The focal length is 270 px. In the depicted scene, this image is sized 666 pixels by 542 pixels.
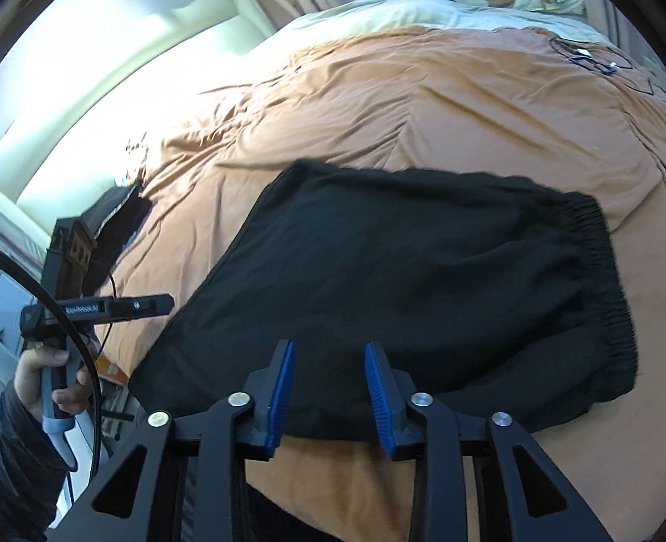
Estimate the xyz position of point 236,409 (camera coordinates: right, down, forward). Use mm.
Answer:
(-29, 41, 72)

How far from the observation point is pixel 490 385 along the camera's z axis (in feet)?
0.476

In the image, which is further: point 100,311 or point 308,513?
point 100,311

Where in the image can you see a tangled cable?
(598, 65)

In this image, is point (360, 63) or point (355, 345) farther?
point (360, 63)

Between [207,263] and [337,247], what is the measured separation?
0.184 metres

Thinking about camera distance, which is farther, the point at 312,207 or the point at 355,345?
the point at 312,207

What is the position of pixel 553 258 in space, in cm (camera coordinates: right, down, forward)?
(16.7, -1.0, 16.1)

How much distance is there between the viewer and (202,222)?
0.398 metres

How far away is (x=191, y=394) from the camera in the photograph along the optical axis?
22.3 cm

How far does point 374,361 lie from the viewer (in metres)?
0.100

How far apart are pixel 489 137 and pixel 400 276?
223 millimetres

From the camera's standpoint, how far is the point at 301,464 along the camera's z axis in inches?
6.30

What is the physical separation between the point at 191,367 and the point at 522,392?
0.287 m

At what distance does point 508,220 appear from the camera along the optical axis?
0.656 ft

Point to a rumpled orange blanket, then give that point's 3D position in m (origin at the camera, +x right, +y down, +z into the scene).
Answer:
(421,112), at (0.128, -0.228, 0.338)

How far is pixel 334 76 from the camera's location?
49.1cm

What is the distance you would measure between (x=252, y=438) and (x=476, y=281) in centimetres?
18.0

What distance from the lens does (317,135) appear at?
16.08 inches
